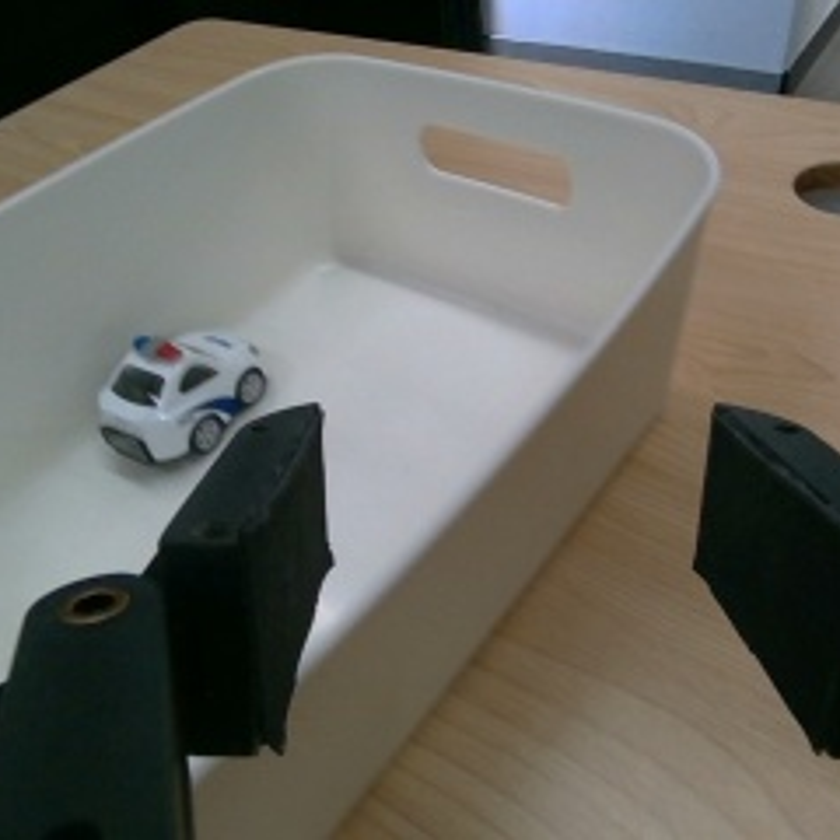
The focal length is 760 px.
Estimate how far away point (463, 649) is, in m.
0.21
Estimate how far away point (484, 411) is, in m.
0.29
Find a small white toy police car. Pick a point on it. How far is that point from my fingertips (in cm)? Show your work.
Where the fingertips would meet: pixel (510, 463), depth ≈ 11.2 cm
Small white toy police car: pixel (187, 379), depth ≈ 27.6 cm
Forward = object depth - fingertip depth = 27.6 - 11.2 = 16.4 cm
Right of the fingertips ≈ -10.4 cm
Down from the fingertips ≈ -2.1 cm
Distance = sqrt(forward^2 + right^2 + down^2) = sqrt(16.4^2 + (-10.4)^2 + (-2.1)^2) = 19.5 cm
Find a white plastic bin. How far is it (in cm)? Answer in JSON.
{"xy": [460, 306], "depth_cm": 33.2}
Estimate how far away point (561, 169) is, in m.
0.40
